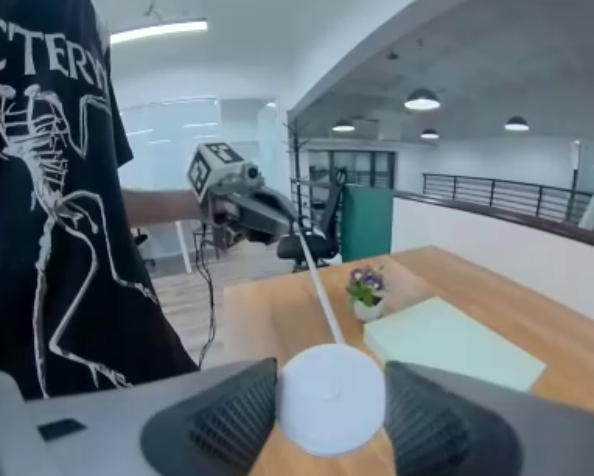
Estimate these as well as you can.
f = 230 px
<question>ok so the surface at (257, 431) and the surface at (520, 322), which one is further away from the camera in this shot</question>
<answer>The more distant is the surface at (520, 322).</answer>
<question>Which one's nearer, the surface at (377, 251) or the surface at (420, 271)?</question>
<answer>That's the surface at (420, 271).</answer>
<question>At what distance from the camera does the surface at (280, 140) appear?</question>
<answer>The surface at (280, 140) sits about 11.9 feet away.</answer>
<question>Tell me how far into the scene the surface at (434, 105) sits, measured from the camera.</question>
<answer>9.2 feet.</answer>
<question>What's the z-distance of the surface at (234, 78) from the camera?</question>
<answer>It's about 10.1 feet away.</answer>
